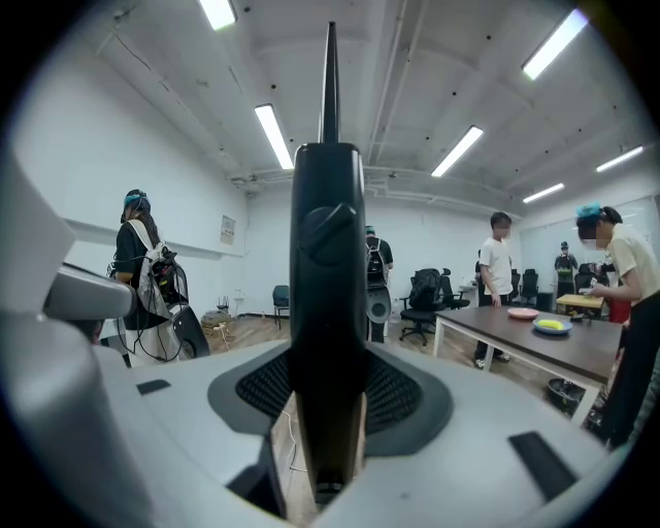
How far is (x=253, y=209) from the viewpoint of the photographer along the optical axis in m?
3.394

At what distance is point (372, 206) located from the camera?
323.9 centimetres

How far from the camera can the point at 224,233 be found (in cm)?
268.0

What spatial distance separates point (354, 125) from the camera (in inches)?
76.92

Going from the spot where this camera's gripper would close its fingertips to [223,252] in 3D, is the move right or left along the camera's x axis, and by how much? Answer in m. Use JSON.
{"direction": "left", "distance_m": 2.104}

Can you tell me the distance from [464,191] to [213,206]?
553.8cm

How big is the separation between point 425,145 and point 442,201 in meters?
1.367

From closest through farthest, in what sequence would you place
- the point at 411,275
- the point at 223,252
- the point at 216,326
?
the point at 216,326 → the point at 223,252 → the point at 411,275

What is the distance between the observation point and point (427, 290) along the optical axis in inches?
86.22

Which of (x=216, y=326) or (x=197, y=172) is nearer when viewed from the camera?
(x=197, y=172)

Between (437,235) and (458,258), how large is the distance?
0.789m

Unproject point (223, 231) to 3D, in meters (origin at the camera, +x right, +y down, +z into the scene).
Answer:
(-2.103, -0.648, 2.641)

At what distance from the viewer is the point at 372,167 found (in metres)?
2.385

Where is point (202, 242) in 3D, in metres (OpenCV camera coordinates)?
(-2.162, -0.368, 2.165)

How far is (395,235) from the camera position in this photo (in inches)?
126.09

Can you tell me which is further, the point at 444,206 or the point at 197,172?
the point at 444,206

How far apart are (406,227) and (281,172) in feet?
9.528

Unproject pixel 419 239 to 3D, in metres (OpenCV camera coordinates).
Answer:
(1.964, -0.559, 3.185)

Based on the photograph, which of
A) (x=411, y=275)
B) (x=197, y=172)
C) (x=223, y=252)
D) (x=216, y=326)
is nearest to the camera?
(x=197, y=172)

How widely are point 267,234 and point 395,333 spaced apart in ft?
10.852

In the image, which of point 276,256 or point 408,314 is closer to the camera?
point 408,314

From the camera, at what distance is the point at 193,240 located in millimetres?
1965

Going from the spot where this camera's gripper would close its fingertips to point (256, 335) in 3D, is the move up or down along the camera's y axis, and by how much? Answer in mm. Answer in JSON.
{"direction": "down", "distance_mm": 1162}

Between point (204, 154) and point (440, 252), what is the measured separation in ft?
16.689

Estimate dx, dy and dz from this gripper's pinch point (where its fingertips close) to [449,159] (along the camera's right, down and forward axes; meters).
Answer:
(1.713, -1.582, 1.566)

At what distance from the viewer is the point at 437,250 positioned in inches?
124.60

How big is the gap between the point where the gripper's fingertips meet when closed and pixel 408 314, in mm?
2567
